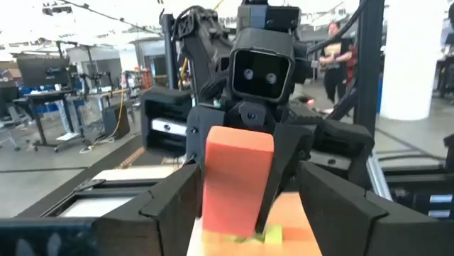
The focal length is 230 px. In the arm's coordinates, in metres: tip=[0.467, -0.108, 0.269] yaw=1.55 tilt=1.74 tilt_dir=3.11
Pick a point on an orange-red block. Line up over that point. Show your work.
Orange-red block: pixel (240, 148)
Where the gripper would land: (250, 185)
Offset right in the image ≈ -0.004 m
Offset up in the image ≈ -0.006 m (measured in the arm's xy plane; from this camera angle, the point appears above the landing spot)
Image right, in the arm's axes = (cos(yaw), sin(yaw)) = (cos(1.55), sin(1.55)) = (0.021, 1.000)
Image up, in the arm's axes = (-sin(yaw), cos(yaw)) = (-1.000, 0.021)
Move = offset right * image right + offset up * image up = -0.004 * (0.021, 1.000) + (-0.006) * (-1.000, 0.021) = (0.006, -0.004) m
New position = tip + move = (0.467, -0.108) + (0.006, -0.004) = (0.473, -0.112) m
Distance to move = sqrt(0.006^2 + (-0.004)^2) = 0.007 m
Already lined up (within 0.02 m)? 0.007 < 0.02, so yes
